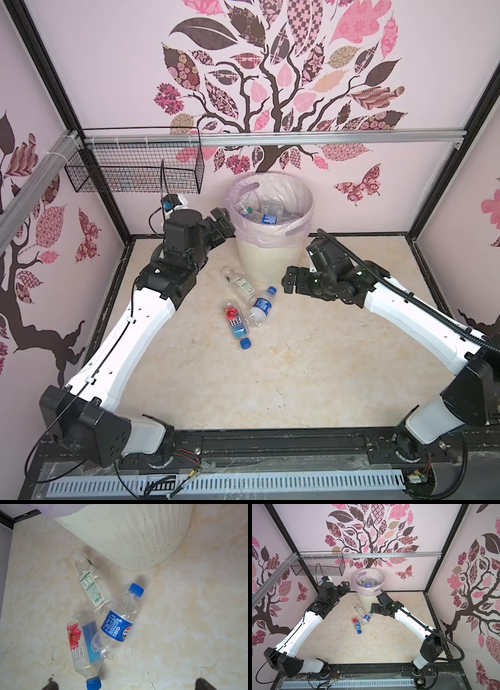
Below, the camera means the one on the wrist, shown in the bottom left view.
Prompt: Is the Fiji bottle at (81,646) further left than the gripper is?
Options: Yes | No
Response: Yes

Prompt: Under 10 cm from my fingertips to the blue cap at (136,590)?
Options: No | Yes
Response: No

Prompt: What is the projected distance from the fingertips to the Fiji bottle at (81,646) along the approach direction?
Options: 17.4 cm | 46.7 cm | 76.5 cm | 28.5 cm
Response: 17.4 cm

